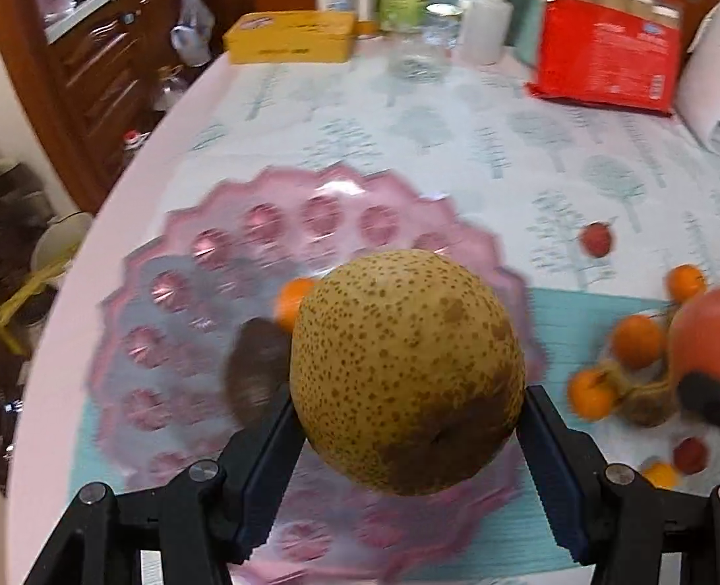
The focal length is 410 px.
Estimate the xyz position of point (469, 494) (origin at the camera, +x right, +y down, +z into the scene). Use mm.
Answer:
(54, 104, 184)

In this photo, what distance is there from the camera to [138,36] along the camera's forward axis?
1132 millimetres

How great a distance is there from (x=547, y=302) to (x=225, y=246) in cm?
26.0

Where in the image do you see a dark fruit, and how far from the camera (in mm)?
(258, 374), 225 mm

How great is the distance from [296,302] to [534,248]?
219 millimetres

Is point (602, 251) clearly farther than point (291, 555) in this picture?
Yes

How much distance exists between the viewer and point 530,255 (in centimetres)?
33.8

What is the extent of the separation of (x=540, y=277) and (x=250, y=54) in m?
0.490

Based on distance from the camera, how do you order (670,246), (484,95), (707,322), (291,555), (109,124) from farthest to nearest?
1. (109,124)
2. (484,95)
3. (670,246)
4. (291,555)
5. (707,322)

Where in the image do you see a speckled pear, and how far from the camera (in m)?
(407, 371), 0.085 m

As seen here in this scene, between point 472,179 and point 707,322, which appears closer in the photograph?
point 707,322

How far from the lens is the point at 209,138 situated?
16.33 inches

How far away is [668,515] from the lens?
5.5cm

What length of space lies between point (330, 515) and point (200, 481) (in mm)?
157

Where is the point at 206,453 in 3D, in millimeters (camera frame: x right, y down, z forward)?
(-97, 98, 223)

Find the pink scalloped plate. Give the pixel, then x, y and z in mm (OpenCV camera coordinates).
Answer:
[343, 213], at (-12, -59, 296)

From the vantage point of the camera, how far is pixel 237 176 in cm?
38.0

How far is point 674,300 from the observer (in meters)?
0.310

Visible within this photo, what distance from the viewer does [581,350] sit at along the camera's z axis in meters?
0.290

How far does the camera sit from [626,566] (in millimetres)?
44
